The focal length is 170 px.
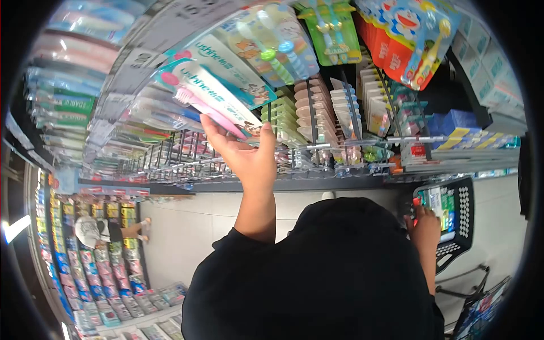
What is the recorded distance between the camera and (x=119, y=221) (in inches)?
83.02

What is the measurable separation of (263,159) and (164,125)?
33.4 centimetres

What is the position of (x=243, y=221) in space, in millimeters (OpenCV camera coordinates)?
(-40, 79, 293)

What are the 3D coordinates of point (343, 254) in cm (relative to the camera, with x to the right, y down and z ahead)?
(16.9, 17.4, 33.1)

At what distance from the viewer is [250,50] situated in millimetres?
186

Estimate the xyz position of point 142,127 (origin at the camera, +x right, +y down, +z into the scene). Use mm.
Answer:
(-343, -132, 376)

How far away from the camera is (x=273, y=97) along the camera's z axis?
0.953 ft

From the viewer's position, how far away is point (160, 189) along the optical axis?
1.549 meters

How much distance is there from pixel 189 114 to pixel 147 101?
9.4 centimetres

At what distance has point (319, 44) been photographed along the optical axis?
22.1 centimetres

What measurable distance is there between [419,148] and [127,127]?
835 mm

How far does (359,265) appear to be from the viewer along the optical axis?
321 mm

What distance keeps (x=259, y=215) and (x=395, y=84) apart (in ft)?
1.336

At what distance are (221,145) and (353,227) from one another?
0.308 meters

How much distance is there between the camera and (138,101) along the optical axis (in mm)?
204

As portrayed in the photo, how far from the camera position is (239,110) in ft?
0.688

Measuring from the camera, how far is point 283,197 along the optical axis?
1265 millimetres

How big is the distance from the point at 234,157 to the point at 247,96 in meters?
0.131
